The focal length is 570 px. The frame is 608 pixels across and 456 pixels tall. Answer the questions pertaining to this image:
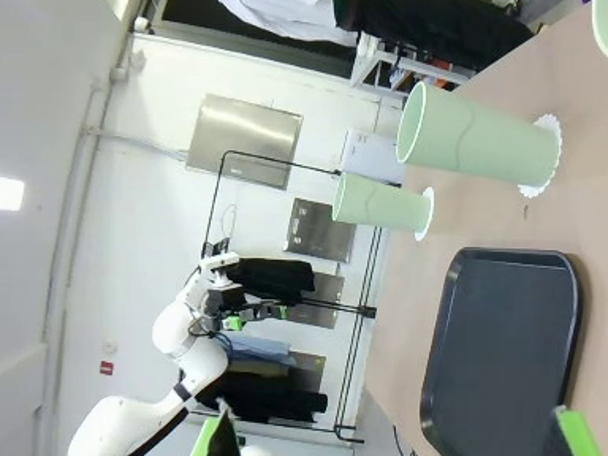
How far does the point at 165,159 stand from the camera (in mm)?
4371

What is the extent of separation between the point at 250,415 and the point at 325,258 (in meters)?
1.315

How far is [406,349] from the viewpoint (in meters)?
0.936

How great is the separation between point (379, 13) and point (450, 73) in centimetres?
91.4

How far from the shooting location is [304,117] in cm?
438.5

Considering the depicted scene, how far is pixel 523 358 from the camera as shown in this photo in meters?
0.537

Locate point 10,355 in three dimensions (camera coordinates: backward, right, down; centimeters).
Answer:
(-359.4, -207.0, 83.8)

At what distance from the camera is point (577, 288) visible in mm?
452

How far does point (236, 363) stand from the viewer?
409.9 centimetres

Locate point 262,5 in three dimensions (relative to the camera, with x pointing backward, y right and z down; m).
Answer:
(-2.415, -0.205, -0.979)

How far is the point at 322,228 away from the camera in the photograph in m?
4.332

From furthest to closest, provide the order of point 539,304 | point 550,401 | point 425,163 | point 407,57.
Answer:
point 407,57 → point 425,163 → point 539,304 → point 550,401

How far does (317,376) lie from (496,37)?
9.489ft

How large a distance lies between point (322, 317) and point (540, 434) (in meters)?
3.890

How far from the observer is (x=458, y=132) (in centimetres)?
55.9

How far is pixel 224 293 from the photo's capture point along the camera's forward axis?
1.124 m

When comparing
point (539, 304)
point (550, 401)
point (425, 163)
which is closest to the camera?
point (550, 401)

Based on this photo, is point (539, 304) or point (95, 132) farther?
point (95, 132)

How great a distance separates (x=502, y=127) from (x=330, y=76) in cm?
399.8

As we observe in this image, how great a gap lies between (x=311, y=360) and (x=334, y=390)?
0.301 meters

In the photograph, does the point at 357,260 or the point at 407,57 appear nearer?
the point at 407,57

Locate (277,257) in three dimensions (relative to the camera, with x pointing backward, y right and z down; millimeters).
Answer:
(-4302, -198, 217)

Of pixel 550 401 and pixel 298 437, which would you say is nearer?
pixel 550 401
